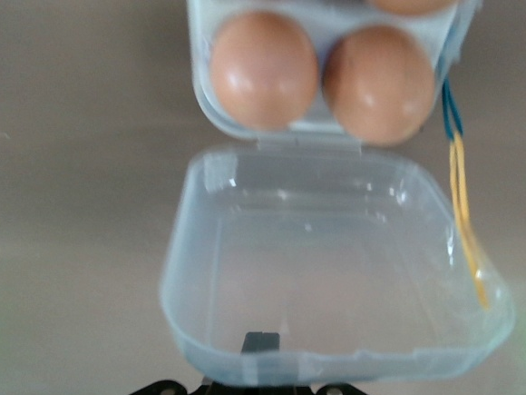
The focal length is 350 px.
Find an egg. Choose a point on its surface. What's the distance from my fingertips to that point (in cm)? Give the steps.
Where the fingertips would meet: at (262, 354), depth ≈ 16.4 cm
Egg: at (265, 74), depth ≈ 12.5 cm
Ahead = object depth - fingertip depth = 12.5 - 16.4 = -3.9 cm
Right of the fingertips ≈ 0.3 cm
Down from the fingertips ≈ -11.5 cm
Straight-line distance = √(ahead² + right² + down²) = √((-3.9)² + 0.3² + (-11.5)²) = 12.1 cm
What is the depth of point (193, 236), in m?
0.232
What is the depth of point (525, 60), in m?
0.179
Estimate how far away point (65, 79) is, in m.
0.170
